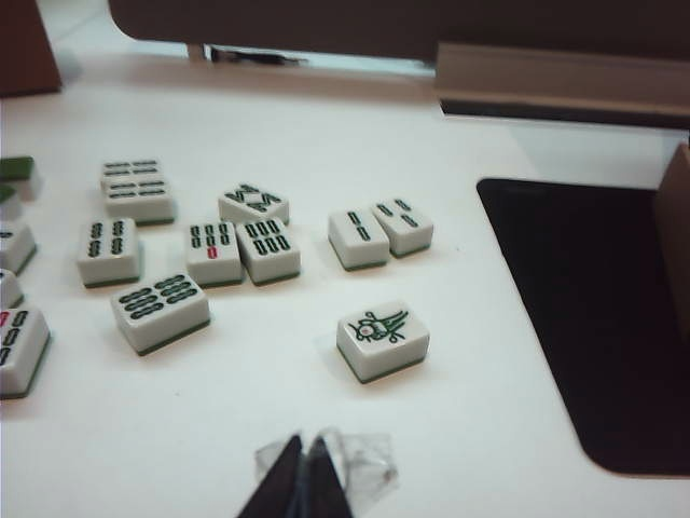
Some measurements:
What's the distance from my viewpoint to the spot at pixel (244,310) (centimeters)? 30.3 centimeters from the camera.
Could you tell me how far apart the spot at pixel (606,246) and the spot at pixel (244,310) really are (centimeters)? Roughly 28.3 centimeters in a straight line.
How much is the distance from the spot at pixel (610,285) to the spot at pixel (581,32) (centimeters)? That's roughly 44.2 centimeters.
